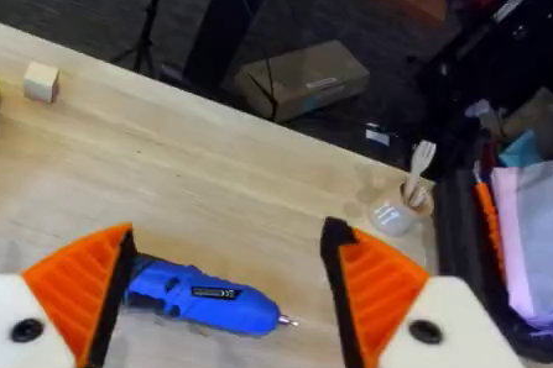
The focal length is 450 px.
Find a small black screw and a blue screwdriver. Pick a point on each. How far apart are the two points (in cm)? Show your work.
Small black screw: at (29, 329), depth ≈ 11.7 cm
Blue screwdriver: at (188, 295), depth ≈ 42.6 cm
Difference across the image ≈ 5.8 cm
Depth difference = 42.6 - 11.7 = 30.9 cm
Straight-line distance = sqrt(difference across the image^2 + depth difference^2) = sqrt(5.8^2 + 30.9^2) = 31.4 cm
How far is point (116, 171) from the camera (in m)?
0.518
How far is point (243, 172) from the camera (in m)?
0.579
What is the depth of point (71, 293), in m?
0.135
